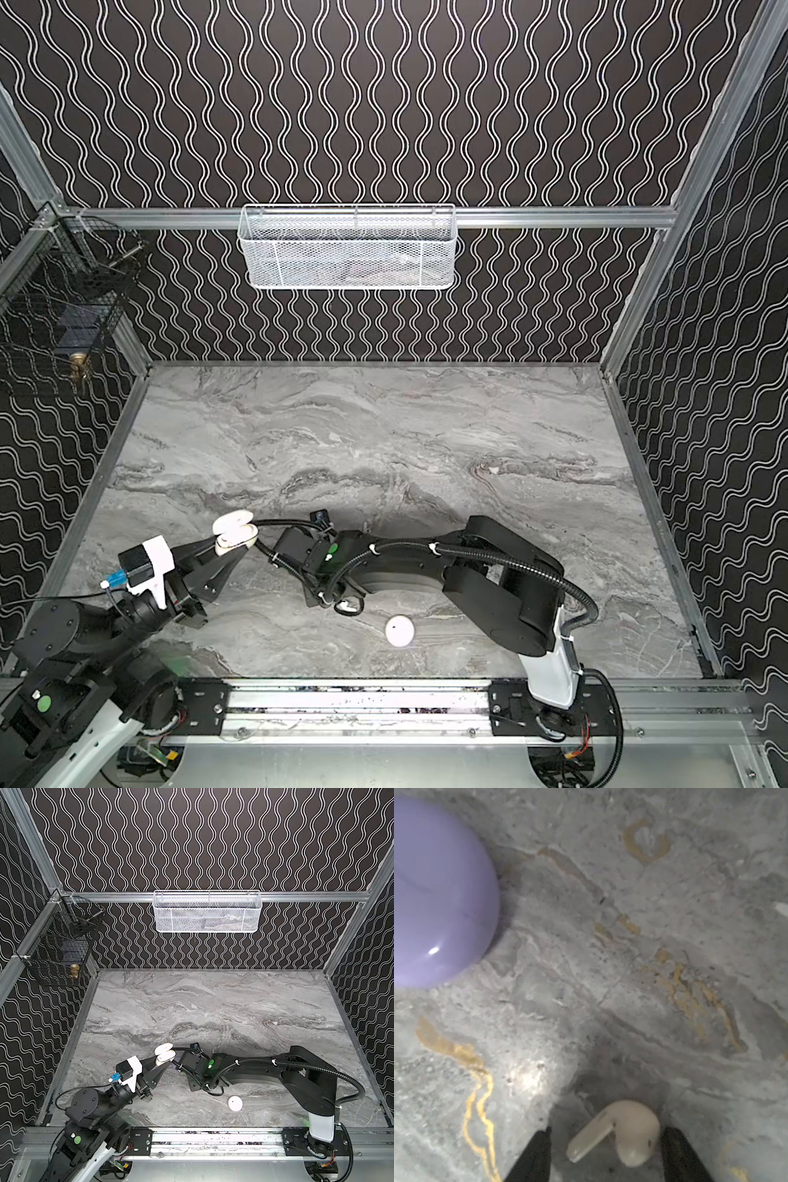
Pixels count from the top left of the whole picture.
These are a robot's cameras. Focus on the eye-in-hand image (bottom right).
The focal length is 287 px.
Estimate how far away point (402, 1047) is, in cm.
10.0
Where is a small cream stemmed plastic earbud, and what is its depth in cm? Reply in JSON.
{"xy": [622, 1132], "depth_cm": 9.2}
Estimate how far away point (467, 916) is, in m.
0.078
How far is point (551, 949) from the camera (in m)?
0.094
